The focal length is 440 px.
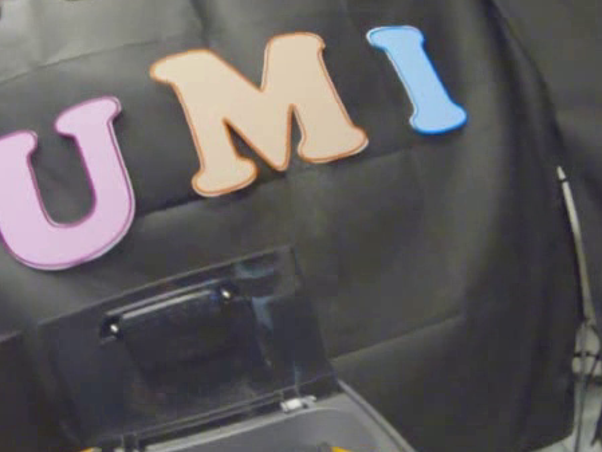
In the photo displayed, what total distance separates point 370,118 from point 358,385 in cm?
56.1

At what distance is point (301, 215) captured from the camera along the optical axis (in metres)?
0.74

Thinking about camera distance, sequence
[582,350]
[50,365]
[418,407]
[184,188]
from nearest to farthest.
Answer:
[50,365]
[184,188]
[418,407]
[582,350]

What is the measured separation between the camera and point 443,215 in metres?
0.82

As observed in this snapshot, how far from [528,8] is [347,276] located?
2.899ft

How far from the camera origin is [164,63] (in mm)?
685

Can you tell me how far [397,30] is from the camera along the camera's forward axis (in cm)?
84.7

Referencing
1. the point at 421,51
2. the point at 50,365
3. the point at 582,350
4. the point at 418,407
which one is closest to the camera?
the point at 50,365

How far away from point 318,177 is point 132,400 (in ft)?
1.65

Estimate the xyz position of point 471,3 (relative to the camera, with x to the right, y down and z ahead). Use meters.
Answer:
(0.443, -0.632, 0.884)

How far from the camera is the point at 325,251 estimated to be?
0.75 metres

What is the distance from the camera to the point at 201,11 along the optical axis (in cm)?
75.1

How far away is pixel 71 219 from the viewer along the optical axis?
0.67 metres

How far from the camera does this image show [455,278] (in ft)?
2.64

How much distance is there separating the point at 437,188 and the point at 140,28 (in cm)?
65.6

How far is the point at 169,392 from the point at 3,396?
0.21m

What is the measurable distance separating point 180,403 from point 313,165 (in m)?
0.49

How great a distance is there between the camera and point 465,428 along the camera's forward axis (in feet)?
2.63

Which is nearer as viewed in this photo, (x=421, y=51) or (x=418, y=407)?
(x=418, y=407)

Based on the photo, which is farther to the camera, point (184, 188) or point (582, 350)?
point (582, 350)

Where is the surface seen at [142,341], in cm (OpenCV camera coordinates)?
(-19.1, 16.0, 49.1)

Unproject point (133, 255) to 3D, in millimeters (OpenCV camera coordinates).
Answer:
(-274, 52, 682)

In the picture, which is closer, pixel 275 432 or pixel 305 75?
pixel 275 432
